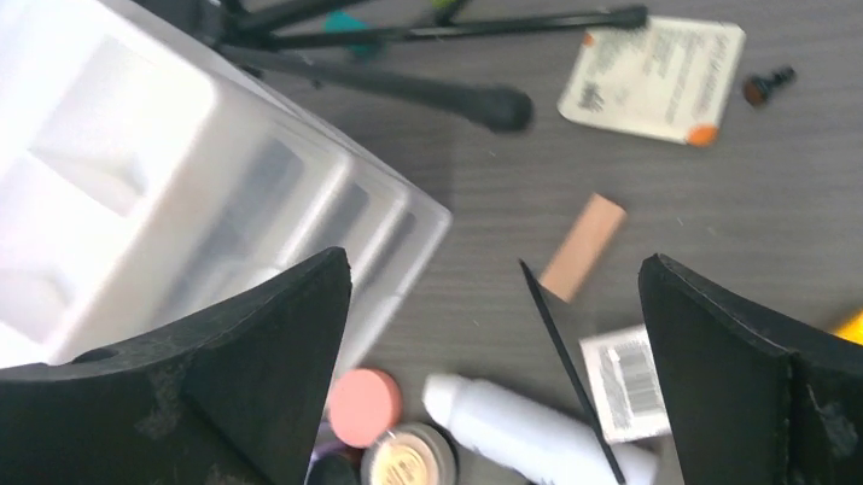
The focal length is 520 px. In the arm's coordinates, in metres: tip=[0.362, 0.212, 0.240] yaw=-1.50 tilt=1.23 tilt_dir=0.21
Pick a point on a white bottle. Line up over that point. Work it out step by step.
White bottle: at (511, 430)
Spot straight below the gripper: (617, 330)
Error right in the picture ≈ -0.064 m
Error up in the picture ≈ -0.062 m
Picture right, in the arm's axes = (cos(yaw), sin(yaw)) = (cos(-1.50), sin(-1.50)) = (0.071, -0.997)
Picture up, in the arm's axes = (-sin(yaw), cos(yaw)) = (0.997, 0.071)
Move = error right · picture right + error up · picture up = -0.064 · (0.071, -0.997) + (-0.062) · (0.997, 0.071) = (-0.066, 0.059) m
Target = tip + move = (0.362, 0.212) + (-0.066, 0.059) = (0.296, 0.271) m
Length of the move = √((-0.066)² + 0.059²) = 0.089 m
Lined up before moving (within 0.02 m)? 0.089 ≥ 0.02, so no
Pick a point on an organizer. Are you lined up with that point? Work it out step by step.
Organizer: at (180, 183)
Spot straight below the gripper: (617, 330)
Error right in the picture ≈ -0.144 m
Error up in the picture ≈ 0.046 m
Picture right, in the arm's axes = (cos(yaw), sin(yaw)) = (cos(-1.50), sin(-1.50)) = (0.071, -0.997)
Picture up, in the arm's axes = (-sin(yaw), cos(yaw)) = (0.997, 0.071)
Move = error right · picture right + error up · picture up = -0.144 · (0.071, -0.997) + 0.046 · (0.997, 0.071) = (0.036, 0.147) m
Target = tip + move = (0.362, 0.212) + (0.036, 0.147) = (0.398, 0.359) m
Length of the move = √(0.036² + 0.147²) = 0.151 m
Lined up (within 0.02 m)? 0.151 ≥ 0.02, so no
